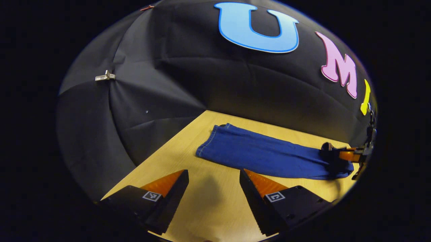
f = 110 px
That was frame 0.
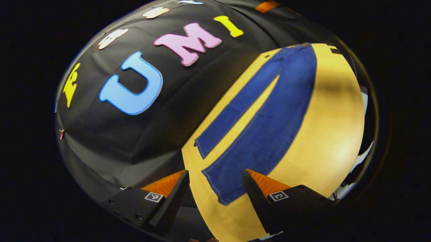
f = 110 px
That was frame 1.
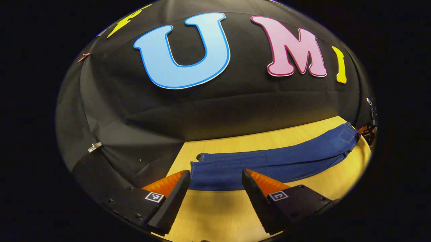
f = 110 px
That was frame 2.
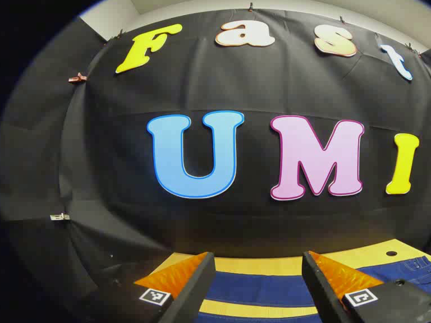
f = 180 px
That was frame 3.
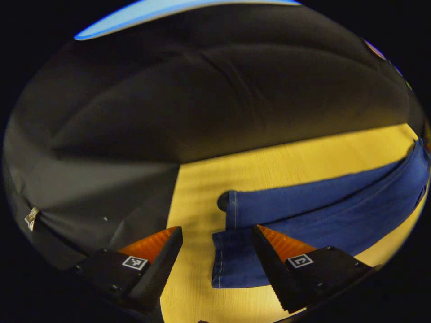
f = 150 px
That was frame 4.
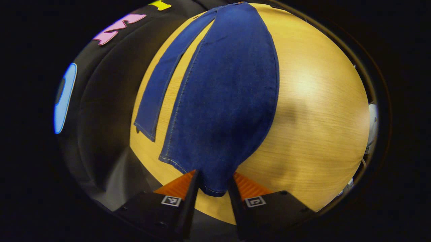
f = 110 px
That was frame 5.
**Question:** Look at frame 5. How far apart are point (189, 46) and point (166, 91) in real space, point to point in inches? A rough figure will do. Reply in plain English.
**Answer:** Somewhere around 7 in.

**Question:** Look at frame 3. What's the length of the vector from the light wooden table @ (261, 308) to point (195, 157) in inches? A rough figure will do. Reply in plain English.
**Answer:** Around 21 in.

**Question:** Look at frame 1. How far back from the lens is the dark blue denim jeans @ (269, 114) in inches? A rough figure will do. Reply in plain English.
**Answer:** The dark blue denim jeans @ (269, 114) sit about 13 in away.

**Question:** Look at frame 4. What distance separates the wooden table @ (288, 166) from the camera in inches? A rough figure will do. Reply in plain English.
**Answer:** Approximately 12 in.

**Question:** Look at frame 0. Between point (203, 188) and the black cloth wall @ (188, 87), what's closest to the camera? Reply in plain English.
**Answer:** Point (203, 188).

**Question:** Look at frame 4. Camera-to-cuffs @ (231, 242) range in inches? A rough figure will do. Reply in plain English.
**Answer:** I'd say 8 in.

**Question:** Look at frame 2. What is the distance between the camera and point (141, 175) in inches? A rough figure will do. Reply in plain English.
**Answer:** 19 in, roughly.

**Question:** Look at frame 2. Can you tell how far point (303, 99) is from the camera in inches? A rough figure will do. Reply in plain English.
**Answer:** That's 14 in.

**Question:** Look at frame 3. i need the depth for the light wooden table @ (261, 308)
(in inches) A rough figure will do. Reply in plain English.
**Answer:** 12 in.

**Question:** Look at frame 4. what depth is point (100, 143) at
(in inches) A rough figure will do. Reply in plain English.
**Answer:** That's 9 in.

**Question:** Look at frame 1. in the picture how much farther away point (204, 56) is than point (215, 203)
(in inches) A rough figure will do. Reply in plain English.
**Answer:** 10 in behind.

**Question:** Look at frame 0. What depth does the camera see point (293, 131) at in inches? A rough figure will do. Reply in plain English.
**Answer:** Close to 18 in.

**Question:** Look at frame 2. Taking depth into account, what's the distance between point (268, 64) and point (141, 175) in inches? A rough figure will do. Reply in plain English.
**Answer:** Approximately 36 in.

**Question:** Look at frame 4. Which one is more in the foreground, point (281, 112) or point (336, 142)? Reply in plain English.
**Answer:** Should be point (281, 112).

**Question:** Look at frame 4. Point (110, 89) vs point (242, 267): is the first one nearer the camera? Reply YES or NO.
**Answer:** YES

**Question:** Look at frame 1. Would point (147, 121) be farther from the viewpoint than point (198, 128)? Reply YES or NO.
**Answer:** NO

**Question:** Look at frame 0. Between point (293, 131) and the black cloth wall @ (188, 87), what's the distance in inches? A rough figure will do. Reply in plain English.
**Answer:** 23 in or so.

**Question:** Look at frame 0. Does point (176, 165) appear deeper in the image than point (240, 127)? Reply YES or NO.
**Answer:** NO

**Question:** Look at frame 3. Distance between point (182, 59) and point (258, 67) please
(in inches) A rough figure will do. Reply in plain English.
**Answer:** That's roughly 11 in.

